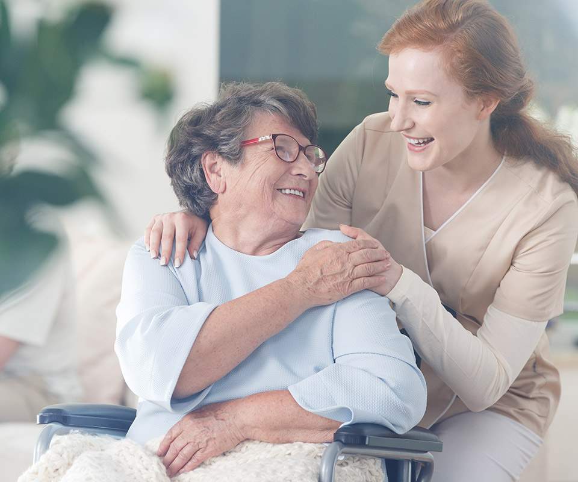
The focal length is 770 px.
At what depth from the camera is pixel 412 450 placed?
1.50 metres

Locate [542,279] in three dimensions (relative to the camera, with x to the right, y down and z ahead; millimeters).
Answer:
(596, 90, 1804)

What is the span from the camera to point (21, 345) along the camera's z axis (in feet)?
8.91

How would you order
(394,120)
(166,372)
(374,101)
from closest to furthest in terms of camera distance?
1. (166,372)
2. (394,120)
3. (374,101)

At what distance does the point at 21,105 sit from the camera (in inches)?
171

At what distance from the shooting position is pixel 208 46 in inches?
173

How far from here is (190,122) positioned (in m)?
1.81

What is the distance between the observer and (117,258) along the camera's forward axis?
293 cm

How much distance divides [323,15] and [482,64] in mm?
2638

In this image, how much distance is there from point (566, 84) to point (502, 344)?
10.2ft

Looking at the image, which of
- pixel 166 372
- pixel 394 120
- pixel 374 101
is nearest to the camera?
pixel 166 372

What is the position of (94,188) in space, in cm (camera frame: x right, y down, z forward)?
(-111, -30, 439)

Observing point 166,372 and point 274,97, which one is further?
point 274,97

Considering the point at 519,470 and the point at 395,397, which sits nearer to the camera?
the point at 395,397

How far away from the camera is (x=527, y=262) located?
1809mm

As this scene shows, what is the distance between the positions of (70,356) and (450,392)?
1.48 meters

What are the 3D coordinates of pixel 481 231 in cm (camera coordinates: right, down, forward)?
(47, -2, 188)

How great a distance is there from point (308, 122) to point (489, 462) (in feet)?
3.02

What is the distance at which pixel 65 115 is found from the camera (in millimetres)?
4434

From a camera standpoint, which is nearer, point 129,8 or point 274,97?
point 274,97

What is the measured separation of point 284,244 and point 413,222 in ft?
1.20

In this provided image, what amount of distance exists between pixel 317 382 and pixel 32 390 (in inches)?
62.4

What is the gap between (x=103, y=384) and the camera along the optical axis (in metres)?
2.93
